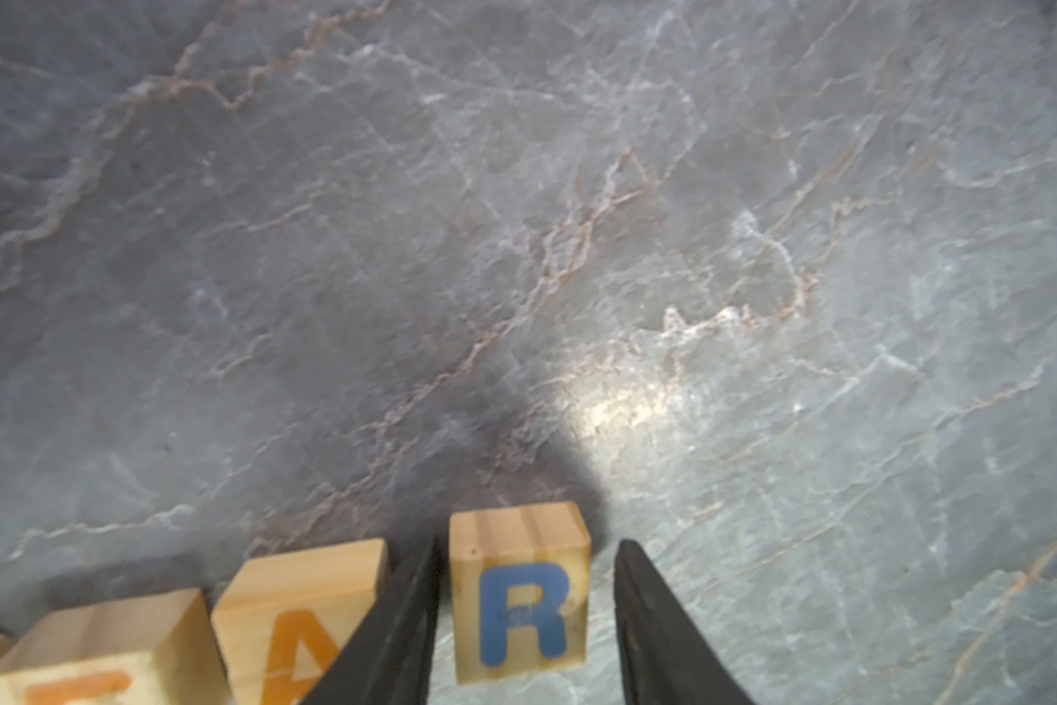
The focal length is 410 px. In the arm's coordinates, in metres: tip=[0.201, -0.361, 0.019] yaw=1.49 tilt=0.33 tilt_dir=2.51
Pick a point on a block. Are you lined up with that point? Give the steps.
Block: at (520, 551)
Where the gripper would land: (512, 567)
Error right in the image ≈ 0.000 m
Error up in the image ≈ 0.012 m
Image right, in the arm's axes = (cos(yaw), sin(yaw)) = (cos(1.49), sin(1.49)) = (0.081, 0.997)
Image up, in the arm's axes = (-sin(yaw), cos(yaw)) = (-0.997, 0.081)
Move = error right × image right + error up × image up = 0.000 × (0.081, 0.997) + 0.012 × (-0.997, 0.081) = (-0.012, 0.001) m
Goal = tip + move = (0.201, -0.361) + (-0.012, 0.001) = (0.189, -0.360) m
Length of the move = √((-0.012)² + 0.001²) = 0.012 m
Lined up (within 0.02 m)? 0.012 < 0.02, so yes
